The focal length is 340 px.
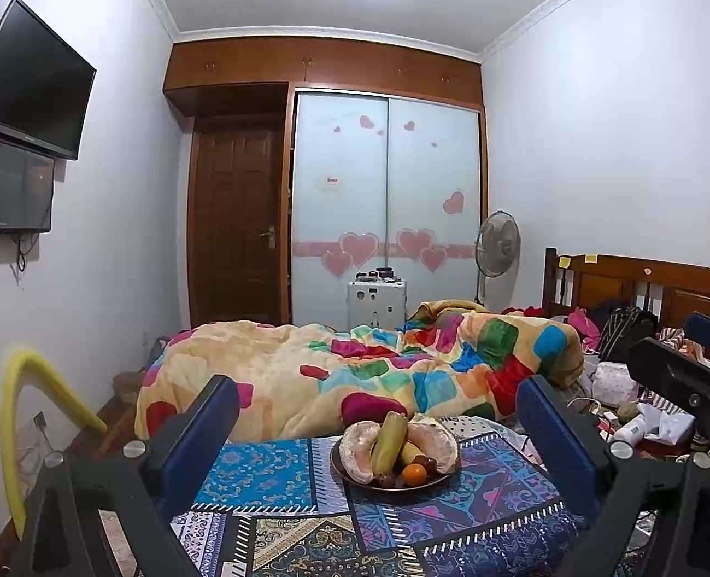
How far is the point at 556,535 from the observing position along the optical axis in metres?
0.260

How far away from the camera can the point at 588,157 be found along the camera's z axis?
4.481 ft

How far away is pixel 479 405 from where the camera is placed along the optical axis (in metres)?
0.777

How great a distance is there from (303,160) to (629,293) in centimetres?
216.6

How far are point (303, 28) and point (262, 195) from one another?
4.811ft

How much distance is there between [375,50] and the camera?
214.8 cm

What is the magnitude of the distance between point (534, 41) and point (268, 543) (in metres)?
2.682

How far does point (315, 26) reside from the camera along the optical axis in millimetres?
1994

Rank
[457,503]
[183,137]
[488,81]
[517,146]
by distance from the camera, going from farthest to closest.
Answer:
[183,137]
[488,81]
[517,146]
[457,503]

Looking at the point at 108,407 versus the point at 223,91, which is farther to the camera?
the point at 223,91

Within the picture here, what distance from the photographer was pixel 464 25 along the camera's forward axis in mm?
1841

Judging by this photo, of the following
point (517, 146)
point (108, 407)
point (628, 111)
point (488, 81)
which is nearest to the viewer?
point (628, 111)

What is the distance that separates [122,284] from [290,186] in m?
1.311

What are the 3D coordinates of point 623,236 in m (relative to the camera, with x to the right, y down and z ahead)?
(1.265, -0.242, 1.202)

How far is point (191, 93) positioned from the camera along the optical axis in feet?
6.839

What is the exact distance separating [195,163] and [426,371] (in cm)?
274.3

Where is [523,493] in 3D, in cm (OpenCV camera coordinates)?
(22.3, 28.2, 35.3)

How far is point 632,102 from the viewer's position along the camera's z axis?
3.226 feet

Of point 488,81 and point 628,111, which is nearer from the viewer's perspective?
point 628,111

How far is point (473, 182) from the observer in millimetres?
2438

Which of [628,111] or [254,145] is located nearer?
[628,111]

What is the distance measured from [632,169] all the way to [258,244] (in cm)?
274.5

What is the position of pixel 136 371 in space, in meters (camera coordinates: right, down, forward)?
(-1.433, 0.539, 1.814)
